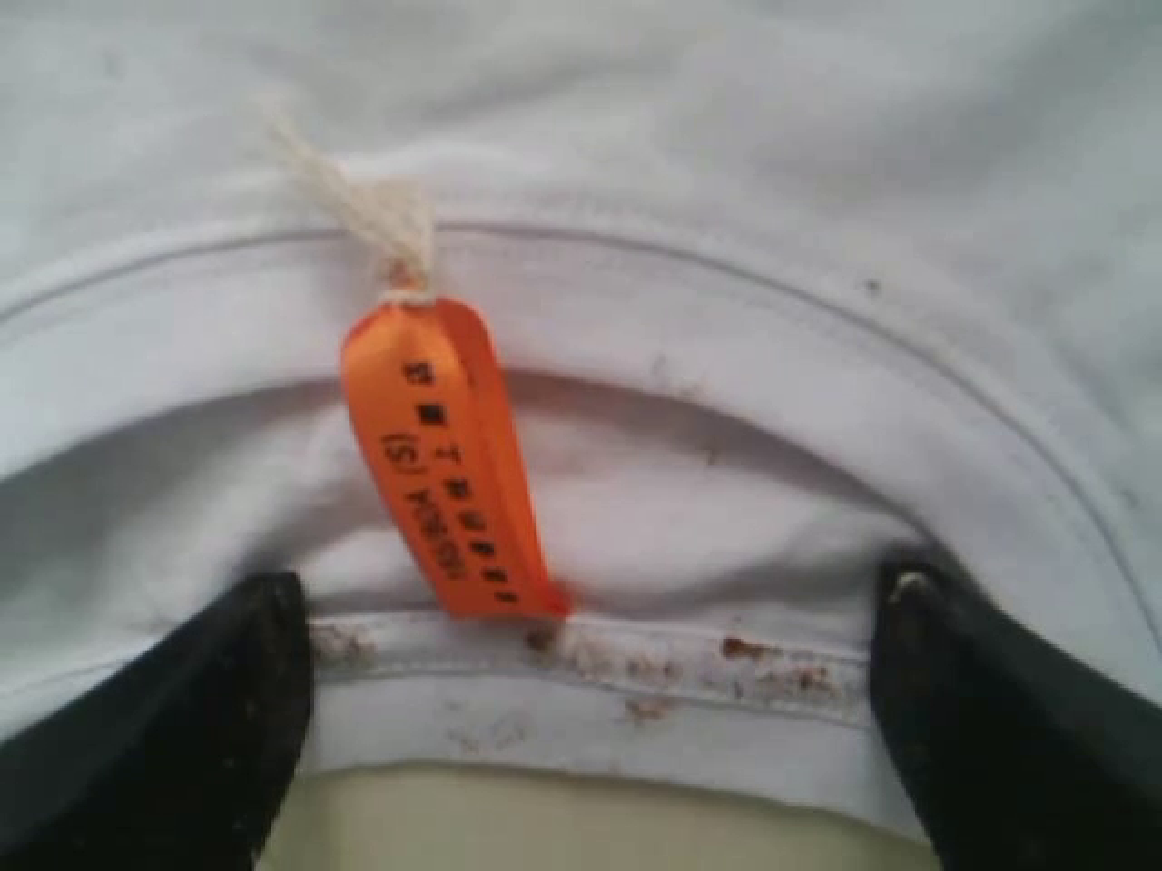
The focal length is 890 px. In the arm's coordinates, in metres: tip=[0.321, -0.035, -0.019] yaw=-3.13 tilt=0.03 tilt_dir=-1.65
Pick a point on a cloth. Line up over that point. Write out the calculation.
Cloth: at (808, 264)
Going straight down, the gripper lands at: (589, 624)
Gap right in the picture: about 0.027 m
Gap up in the picture: about 0.049 m
Picture right, in the arm's axes = (cos(yaw), sin(yaw)) = (cos(-3.13), sin(-3.13)) = (-1.000, -0.012)
Picture up, in the arm's axes = (-sin(yaw), cos(yaw)) = (0.012, -1.000)
Move = gap right * picture right + gap up * picture up = 0.027 * (-1.000, -0.012) + 0.049 * (0.012, -1.000) = (-0.026, -0.049) m
New position = tip + move = (0.321, -0.035) + (-0.026, -0.049) = (0.295, -0.084) m
Length of the move = sqrt((-0.026)^2 + (-0.049)^2) = 0.055 m
Lined up already (within 0.02 m)? 0.055 >= 0.02, so no
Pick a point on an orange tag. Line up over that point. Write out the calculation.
Orange tag: at (429, 412)
Going straight down, the gripper lands at: (589, 624)
Gap right in the picture: about -0.018 m
Gap up in the picture: about 0.036 m
Picture right, in the arm's axes = (cos(yaw), sin(yaw)) = (cos(-3.13), sin(-3.13)) = (-1.000, -0.012)
Picture up, in the arm's axes = (-sin(yaw), cos(yaw)) = (0.012, -1.000)
Move = gap right * picture right + gap up * picture up = -0.018 * (-1.000, -0.012) + 0.036 * (0.012, -1.000) = (0.018, -0.036) m
New position = tip + move = (0.321, -0.035) + (0.018, -0.036) = (0.339, -0.071) m
Length of the move = sqrt(0.018^2 + (-0.036)^2) = 0.040 m
Lined up already (within 0.02 m)? 0.040 >= 0.02, so no
